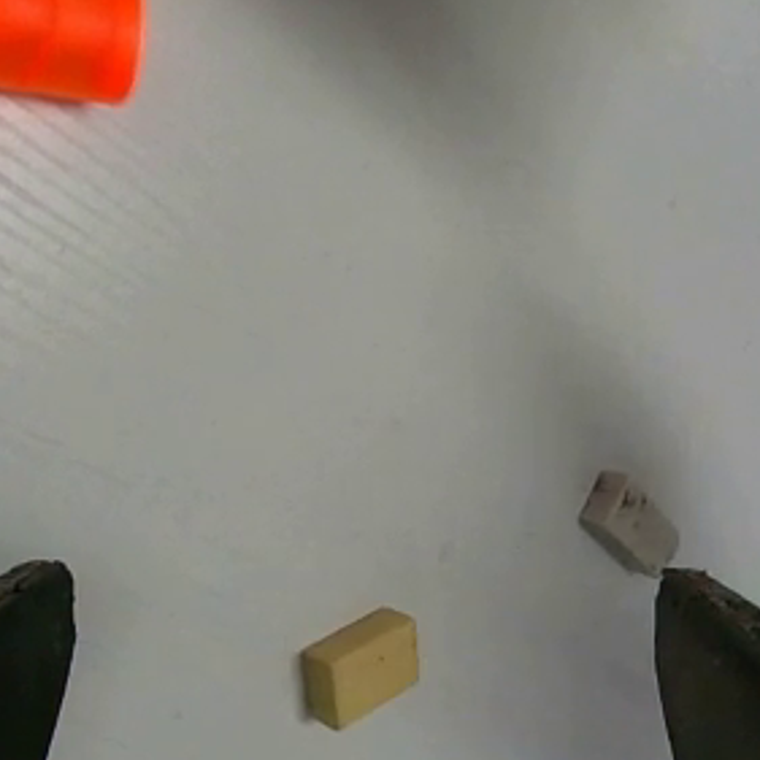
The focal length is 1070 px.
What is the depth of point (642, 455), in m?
0.397
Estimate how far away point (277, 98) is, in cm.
24.5
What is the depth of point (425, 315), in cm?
29.7
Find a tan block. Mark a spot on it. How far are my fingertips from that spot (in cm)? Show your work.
Where the fingertips would meet: pixel (358, 589), depth ≈ 14.9 cm
Tan block: pixel (358, 669), depth ≈ 29.2 cm
Forward = object depth - fingertip depth = 29.2 - 14.9 = 14.3 cm
Right of the fingertips ≈ -0.5 cm
Down from the fingertips ≈ 3.8 cm
Straight-line distance = sqrt(forward^2 + right^2 + down^2) = sqrt(14.3^2 + (-0.5)^2 + 3.8^2) = 14.8 cm
